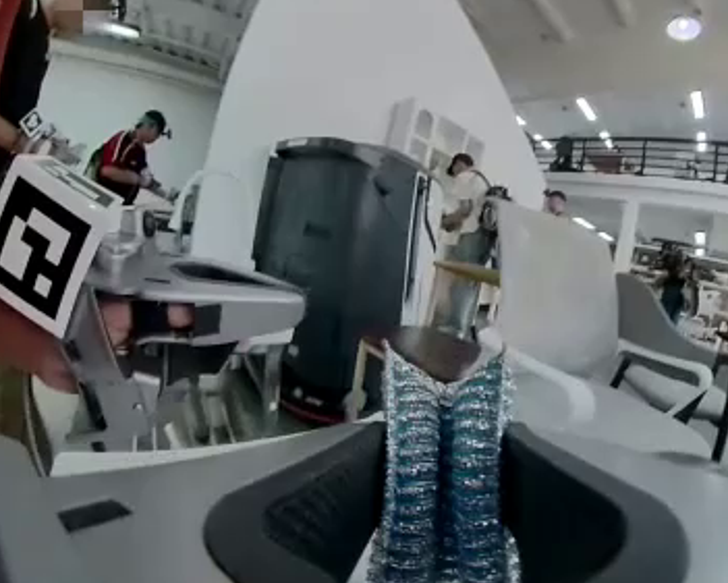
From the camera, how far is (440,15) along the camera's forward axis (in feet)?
7.565

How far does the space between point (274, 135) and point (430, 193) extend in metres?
0.717

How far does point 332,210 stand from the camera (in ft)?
3.566

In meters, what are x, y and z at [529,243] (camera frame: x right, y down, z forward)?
(0.381, -0.111, 0.652)

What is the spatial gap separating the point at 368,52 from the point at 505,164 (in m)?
1.988

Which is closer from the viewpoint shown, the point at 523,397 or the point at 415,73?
the point at 523,397

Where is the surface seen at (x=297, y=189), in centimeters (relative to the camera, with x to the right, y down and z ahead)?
(-26.2, -38.1, 119.4)

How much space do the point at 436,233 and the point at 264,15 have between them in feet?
4.002

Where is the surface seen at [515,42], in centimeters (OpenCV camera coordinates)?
(296.6, -551.0, 512.2)

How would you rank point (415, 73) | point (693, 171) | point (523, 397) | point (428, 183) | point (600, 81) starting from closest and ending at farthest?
point (523, 397)
point (428, 183)
point (415, 73)
point (693, 171)
point (600, 81)

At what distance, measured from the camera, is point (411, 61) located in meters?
2.248

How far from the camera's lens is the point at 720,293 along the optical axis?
2.773m

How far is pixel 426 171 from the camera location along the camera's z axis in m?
1.215

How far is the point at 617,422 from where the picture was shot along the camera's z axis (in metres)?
0.487

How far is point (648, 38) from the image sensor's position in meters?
3.114

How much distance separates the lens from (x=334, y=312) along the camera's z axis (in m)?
1.120

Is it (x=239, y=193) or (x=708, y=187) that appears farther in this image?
(x=708, y=187)

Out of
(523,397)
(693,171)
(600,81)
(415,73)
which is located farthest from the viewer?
(600,81)

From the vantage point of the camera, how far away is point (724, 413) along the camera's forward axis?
48.8 centimetres

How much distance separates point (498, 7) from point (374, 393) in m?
7.207

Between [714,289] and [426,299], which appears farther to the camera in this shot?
[714,289]

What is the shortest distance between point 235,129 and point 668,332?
1.661 metres

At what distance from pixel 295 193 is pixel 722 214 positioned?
6042 mm
